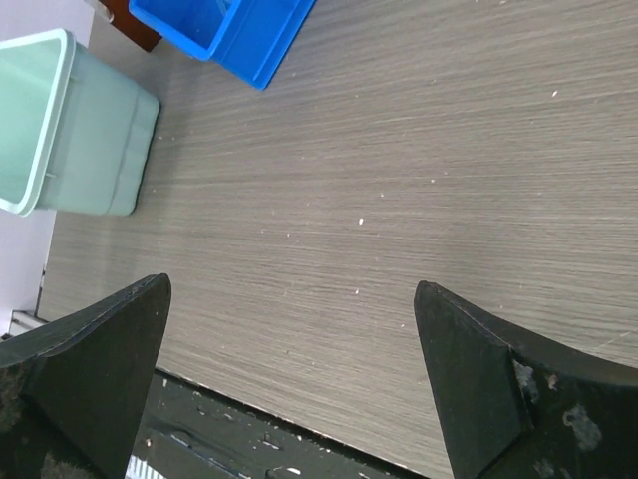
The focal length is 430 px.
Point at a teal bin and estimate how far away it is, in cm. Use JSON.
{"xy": [61, 117], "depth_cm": 47.2}
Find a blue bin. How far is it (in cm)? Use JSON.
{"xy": [240, 32], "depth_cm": 41.6}
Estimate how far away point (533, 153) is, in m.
0.309
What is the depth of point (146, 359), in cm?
13.1
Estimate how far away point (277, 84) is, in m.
0.468
